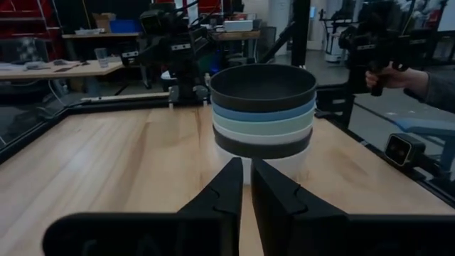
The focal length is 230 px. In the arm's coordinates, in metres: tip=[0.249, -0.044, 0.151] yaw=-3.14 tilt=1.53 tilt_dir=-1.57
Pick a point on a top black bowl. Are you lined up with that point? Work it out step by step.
Top black bowl: at (257, 87)
Going straight down, the gripper lands: below the image
Gap right in the image ≈ 0.034 m
Gap up in the image ≈ 0.289 m
Image right, in the arm's axes = (cos(yaw), sin(yaw)) = (cos(-3.14), sin(-3.14)) = (-1.000, -0.002)
Image up, in the arm's axes = (-sin(yaw), cos(yaw)) = (0.002, -1.000)
Move = gap right * image right + gap up * image up = 0.034 * (-1.000, -0.002) + 0.289 * (0.002, -1.000) = (-0.033, -0.289) m
New position = tip + move = (0.249, -0.044) + (-0.033, -0.289) = (0.216, -0.333) m
Length of the move = sqrt((-0.033)^2 + (-0.289)^2) = 0.291 m
Lined up (within 0.02 m)? 0.291 >= 0.02, so no
